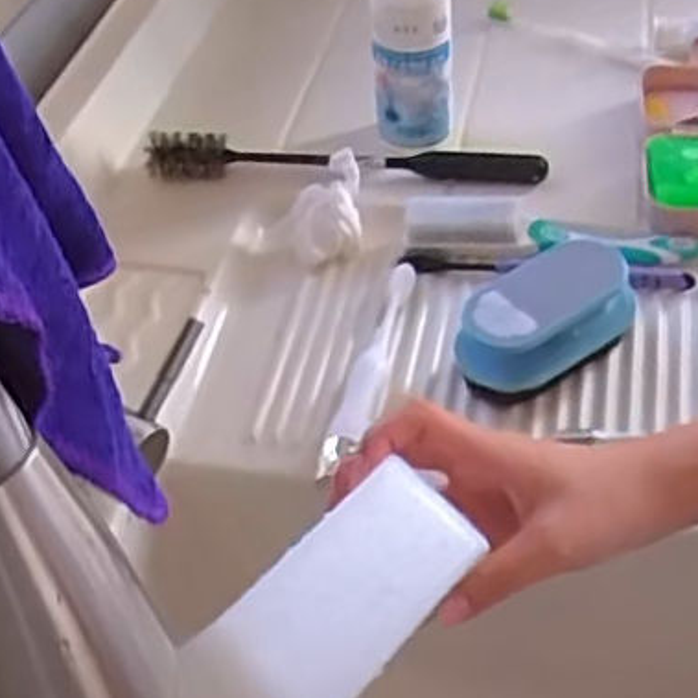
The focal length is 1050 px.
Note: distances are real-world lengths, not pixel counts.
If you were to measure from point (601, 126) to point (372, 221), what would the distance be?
19.5 cm

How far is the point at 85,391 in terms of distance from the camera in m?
0.287

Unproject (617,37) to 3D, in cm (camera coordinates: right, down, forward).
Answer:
(22.1, -25.6, 84.1)

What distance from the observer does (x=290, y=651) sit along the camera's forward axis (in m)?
0.371

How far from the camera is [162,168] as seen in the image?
0.751m

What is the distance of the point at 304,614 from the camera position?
0.379 metres

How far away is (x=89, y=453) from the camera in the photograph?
0.951 feet

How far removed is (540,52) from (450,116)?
0.154 meters

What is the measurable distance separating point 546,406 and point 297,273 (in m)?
0.194

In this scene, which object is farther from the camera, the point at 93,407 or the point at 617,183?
the point at 617,183

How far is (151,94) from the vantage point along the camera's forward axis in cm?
82.3

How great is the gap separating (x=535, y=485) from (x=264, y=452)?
21.2 centimetres

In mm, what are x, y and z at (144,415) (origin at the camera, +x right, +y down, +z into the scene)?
(-102, 32, 523)

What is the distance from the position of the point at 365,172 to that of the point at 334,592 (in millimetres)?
411

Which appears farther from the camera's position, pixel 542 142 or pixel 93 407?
pixel 542 142

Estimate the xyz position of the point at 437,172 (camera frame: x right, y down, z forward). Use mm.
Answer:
(62, -125, 724)

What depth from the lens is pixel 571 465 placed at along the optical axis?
0.442m

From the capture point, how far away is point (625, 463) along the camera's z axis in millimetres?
443

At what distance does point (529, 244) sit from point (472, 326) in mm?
120

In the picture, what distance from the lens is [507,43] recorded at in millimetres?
845
